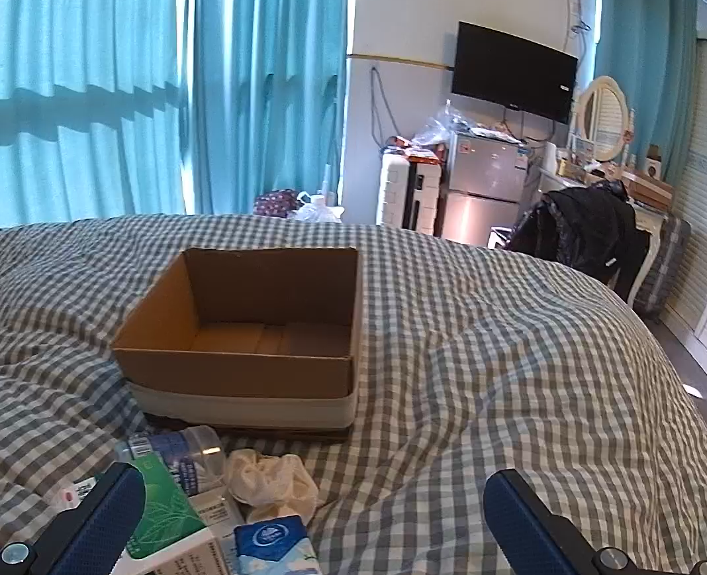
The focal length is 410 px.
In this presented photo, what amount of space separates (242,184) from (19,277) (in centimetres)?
204.2

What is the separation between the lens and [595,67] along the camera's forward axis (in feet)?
6.176

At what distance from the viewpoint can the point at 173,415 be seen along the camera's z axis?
0.355m

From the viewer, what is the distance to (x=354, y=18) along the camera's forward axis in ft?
6.352

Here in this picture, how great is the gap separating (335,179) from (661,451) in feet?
7.378

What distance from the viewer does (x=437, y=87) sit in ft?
6.826

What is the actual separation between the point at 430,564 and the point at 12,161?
4.635 feet

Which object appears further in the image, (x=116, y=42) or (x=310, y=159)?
(x=310, y=159)

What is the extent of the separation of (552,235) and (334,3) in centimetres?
176.2

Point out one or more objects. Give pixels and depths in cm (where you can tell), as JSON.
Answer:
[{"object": "clear plastic bottle", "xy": [185, 452]}, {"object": "green medicine box", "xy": [171, 568], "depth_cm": 16.6}, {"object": "blue tissue pack", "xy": [277, 558], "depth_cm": 22.3}, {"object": "crumpled cream cloth", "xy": [274, 482], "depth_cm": 28.4}]

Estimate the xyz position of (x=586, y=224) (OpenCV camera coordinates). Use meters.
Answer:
(0.793, -0.241, 1.222)

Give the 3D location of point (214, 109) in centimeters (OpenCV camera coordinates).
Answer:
(-79.9, -109.7, 219.6)

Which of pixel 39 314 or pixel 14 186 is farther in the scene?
pixel 14 186

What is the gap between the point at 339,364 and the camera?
315 mm

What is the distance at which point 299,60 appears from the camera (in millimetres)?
2141

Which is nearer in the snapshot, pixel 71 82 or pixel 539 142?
pixel 71 82

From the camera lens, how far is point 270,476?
29.2 cm

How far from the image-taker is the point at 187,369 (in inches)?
12.65
